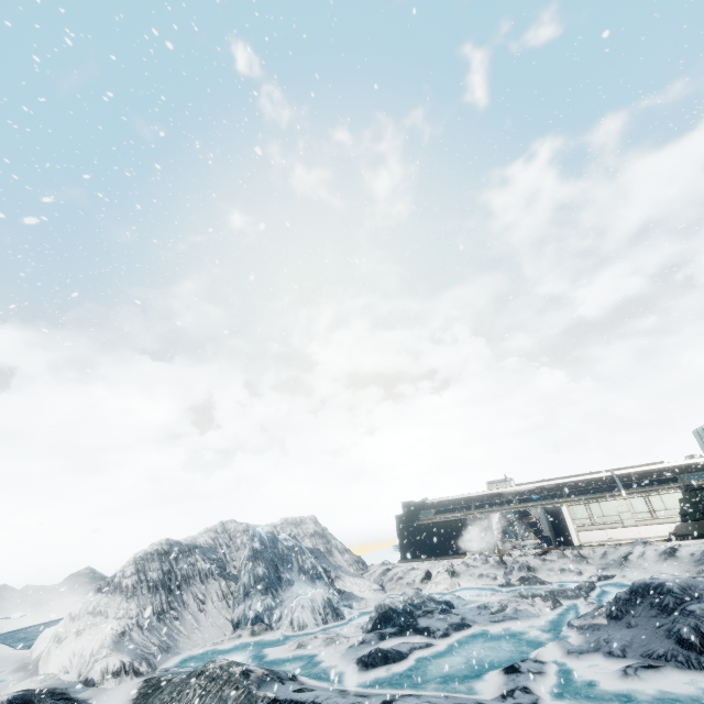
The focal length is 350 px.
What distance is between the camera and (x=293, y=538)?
29.4 meters

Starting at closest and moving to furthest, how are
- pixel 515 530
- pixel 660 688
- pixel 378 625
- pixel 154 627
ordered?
pixel 660 688 → pixel 378 625 → pixel 154 627 → pixel 515 530

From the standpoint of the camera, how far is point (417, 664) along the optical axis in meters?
12.6

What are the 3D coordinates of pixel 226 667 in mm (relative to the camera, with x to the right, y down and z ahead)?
(-4313, 10793, 12055)

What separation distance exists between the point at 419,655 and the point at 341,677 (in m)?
2.99

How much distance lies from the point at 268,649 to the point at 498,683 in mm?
10669

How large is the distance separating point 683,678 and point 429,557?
2287 cm

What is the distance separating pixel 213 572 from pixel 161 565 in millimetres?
3440

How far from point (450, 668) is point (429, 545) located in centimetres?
1949

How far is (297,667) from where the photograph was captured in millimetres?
14031

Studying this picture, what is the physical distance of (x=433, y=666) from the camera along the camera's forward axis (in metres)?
12.6

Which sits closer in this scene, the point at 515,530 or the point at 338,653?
the point at 338,653

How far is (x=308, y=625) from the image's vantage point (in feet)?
59.4

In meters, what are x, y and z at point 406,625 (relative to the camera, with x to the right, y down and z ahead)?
(2.40, 12.04, 15.50)

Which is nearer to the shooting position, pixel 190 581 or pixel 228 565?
pixel 190 581

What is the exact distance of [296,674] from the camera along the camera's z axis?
42.9 feet

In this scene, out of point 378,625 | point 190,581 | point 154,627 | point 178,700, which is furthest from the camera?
point 190,581

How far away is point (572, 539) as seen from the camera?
25625 mm

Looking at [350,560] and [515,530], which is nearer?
[350,560]

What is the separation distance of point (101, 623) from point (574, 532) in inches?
1173

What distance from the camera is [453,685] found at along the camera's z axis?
35.1ft

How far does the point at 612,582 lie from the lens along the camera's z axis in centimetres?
1927

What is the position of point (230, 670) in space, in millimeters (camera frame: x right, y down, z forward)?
(-4117, 10786, 11922)
